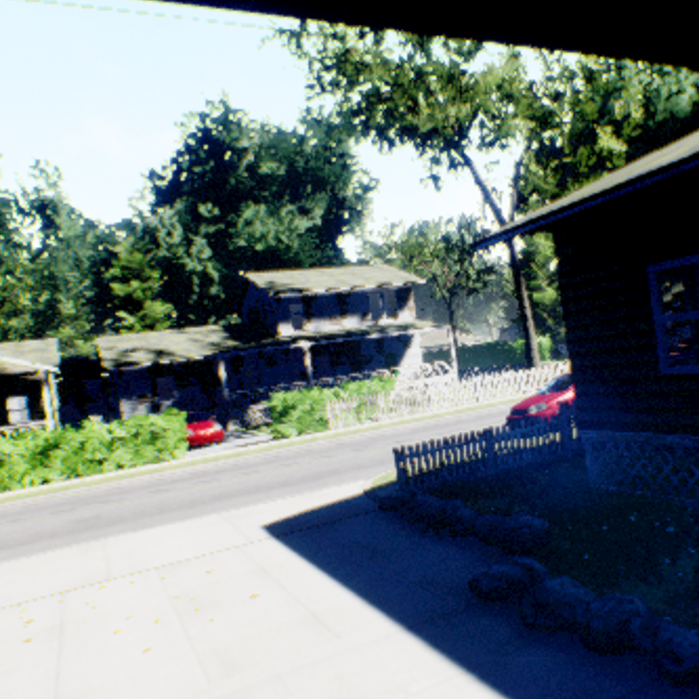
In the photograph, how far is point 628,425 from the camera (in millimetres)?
9897

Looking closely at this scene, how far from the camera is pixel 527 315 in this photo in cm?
3424

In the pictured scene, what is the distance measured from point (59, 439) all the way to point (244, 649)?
813 inches

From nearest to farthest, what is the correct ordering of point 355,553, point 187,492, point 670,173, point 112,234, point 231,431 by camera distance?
point 670,173
point 355,553
point 187,492
point 231,431
point 112,234

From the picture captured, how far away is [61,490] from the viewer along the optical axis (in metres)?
22.8

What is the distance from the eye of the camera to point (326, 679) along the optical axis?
602cm

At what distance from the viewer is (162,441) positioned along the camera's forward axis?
87.7 ft

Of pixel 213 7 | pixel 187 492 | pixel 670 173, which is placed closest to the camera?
pixel 213 7

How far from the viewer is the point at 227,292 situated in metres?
66.6

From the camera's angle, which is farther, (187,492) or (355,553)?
(187,492)

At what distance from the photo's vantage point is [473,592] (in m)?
7.07

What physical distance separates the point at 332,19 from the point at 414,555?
27.1ft

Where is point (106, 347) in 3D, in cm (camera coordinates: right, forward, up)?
(-1467, 4562, 0)

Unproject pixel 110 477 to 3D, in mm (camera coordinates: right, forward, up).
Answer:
(-7723, 24210, -4366)

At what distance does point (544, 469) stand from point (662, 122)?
70148mm

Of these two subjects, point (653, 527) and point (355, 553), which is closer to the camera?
point (653, 527)

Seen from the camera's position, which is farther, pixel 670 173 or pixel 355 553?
pixel 355 553

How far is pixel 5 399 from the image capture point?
38901 millimetres

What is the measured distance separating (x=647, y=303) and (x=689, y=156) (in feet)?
9.59

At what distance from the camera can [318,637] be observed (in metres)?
7.02

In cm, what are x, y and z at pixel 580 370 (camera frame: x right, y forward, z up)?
(394, 1085, -36)

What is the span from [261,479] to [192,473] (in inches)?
192

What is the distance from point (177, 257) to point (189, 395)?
23.6 metres
